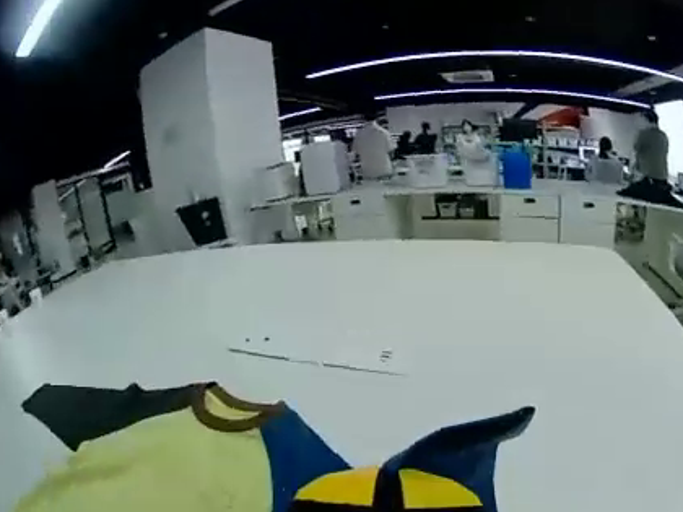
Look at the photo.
Measured from the camera, the point at [516, 129] is 4.87 meters away.
Of the point at [124, 361] and the point at [534, 192], the camera is farther from the point at [534, 192].
When the point at [594, 114] and the point at [534, 49] are compared by camera distance, the farther is the point at [594, 114].
The distance from the camera to the point at [223, 155] is 2.75 meters.
A string stretched from the point at [534, 192] to the point at [594, 114] would measure 4.35 meters.
The point at [155, 69] lies at roughly 2.67 meters from the camera.
Straight-line distance, the point at [124, 361] to the point at [155, 69]: 3.33 meters.
The 3D distance between the point at [534, 49] and the point at [516, 129] comes to 1.57 meters.
